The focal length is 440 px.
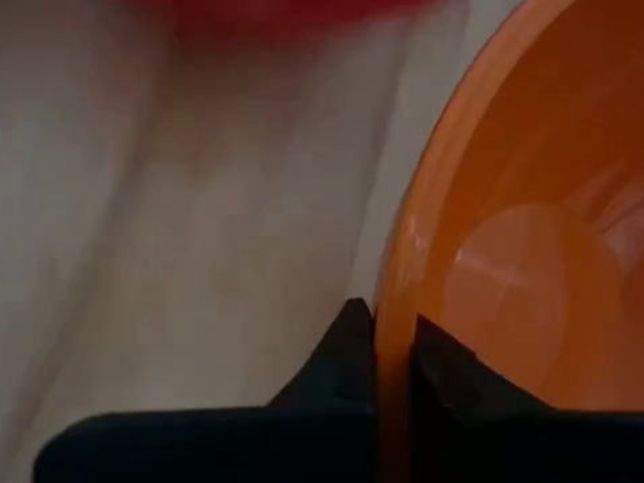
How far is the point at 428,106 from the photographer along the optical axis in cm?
32.4

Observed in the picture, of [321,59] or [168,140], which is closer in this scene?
[168,140]

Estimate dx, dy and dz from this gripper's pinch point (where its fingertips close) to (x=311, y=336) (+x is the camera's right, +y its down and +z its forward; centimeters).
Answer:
(-2.2, 3.5, 14.7)

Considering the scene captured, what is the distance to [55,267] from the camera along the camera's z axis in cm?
20.4

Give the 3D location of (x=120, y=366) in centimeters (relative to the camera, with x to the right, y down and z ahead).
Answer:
(-9.5, 5.9, 21.0)

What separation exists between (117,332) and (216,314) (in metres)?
0.047

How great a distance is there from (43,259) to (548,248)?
21.2 cm

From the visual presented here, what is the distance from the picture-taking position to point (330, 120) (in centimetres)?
28.3

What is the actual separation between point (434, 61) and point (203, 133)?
195 millimetres

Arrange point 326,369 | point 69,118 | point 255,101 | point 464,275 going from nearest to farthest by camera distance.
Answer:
1. point 326,369
2. point 464,275
3. point 69,118
4. point 255,101

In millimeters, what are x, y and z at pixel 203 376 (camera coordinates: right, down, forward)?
(-61, 69, 226)

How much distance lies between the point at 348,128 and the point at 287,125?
0.141 feet

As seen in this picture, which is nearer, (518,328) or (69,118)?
(518,328)

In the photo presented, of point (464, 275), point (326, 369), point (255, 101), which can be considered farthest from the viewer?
point (255, 101)

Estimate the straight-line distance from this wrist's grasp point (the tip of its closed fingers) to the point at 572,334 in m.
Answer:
0.080

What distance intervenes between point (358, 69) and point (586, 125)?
0.193m

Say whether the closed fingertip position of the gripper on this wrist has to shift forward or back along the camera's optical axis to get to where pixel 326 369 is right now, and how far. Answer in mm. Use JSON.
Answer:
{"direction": "back", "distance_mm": 40}

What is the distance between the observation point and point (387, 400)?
0.081m

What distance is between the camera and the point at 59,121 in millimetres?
213

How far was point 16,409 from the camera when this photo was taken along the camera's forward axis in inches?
7.49

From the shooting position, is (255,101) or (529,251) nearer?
(529,251)

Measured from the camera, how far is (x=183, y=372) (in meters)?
0.222

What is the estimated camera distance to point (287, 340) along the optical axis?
0.249 metres

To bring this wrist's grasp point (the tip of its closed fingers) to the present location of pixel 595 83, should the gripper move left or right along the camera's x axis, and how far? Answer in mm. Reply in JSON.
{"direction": "right", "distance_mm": 66}

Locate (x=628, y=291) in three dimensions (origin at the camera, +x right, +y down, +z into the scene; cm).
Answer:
(11.0, 1.8, 14.9)

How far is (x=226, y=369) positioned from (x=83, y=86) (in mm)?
159

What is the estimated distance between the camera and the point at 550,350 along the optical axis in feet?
0.468
